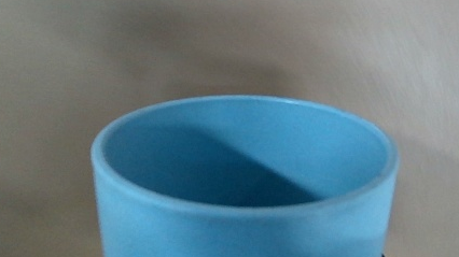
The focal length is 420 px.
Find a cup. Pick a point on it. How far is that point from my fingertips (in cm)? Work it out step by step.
Where the fingertips would meet: pixel (252, 244), depth ≈ 16.4 cm
Cup: pixel (218, 246), depth ≈ 8.1 cm
Forward = object depth − fingertip depth = 8.1 − 16.4 = -8.3 cm
Right of the fingertips ≈ -0.1 cm
Down from the fingertips ≈ -3.0 cm
Total distance = √(forward² + right² + down²) = √((-8.3)² + (-0.1)² + (-3.0)²) = 8.8 cm
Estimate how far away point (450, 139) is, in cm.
18.6
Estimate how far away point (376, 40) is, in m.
0.18
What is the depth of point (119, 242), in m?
0.09
